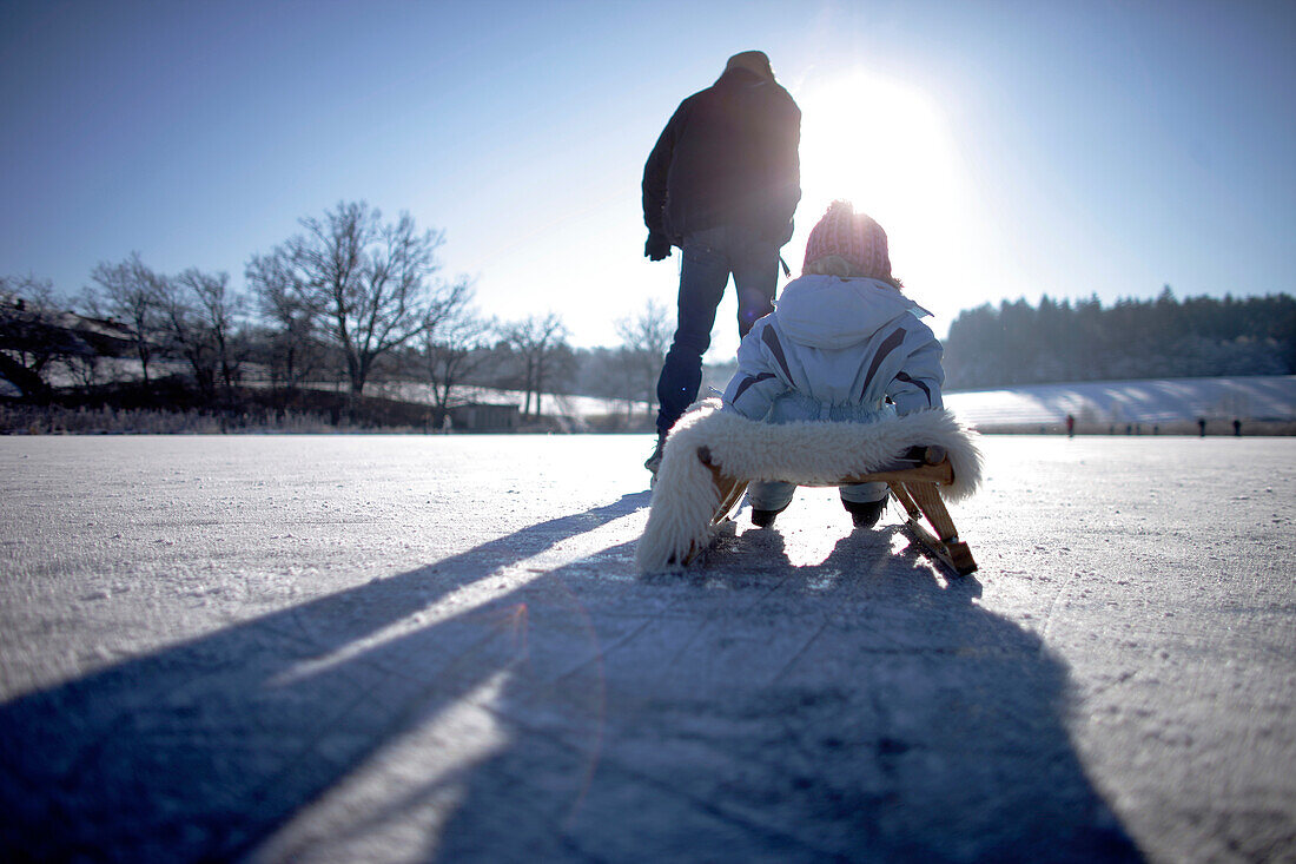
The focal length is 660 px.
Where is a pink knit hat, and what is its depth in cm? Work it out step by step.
Position in the image: (851, 241)
Edges: (817, 224), (890, 261)
Size in pixels = sqrt((890 - 817)**2 + (261 - 224)**2) = 82 px
Real size ~ 18.8 cm
Depth = focal length * real size / size in pixels = 660 * 18.8 / 82 = 151.3 cm
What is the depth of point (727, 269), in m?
2.272
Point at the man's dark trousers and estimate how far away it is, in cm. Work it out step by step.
Position in the image: (703, 301)
Edges: (658, 430), (748, 231)
Size in pixels = sqrt((748 - 658)**2 + (430 - 231)**2) = 218 px
Real size ~ 74.7 cm
Depth = focal length * real size / size in pixels = 660 * 74.7 / 218 = 226.2 cm
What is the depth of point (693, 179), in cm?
219.7
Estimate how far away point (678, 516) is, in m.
1.169
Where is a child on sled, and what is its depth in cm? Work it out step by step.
Position in the image: (838, 351)
Edges: (769, 523), (868, 217)
Size in pixels = sqrt((868 - 769)**2 + (523 - 217)**2) = 322 px
Real size ~ 70.8 cm
Depth = focal length * real size / size in pixels = 660 * 70.8 / 322 = 145.1 cm
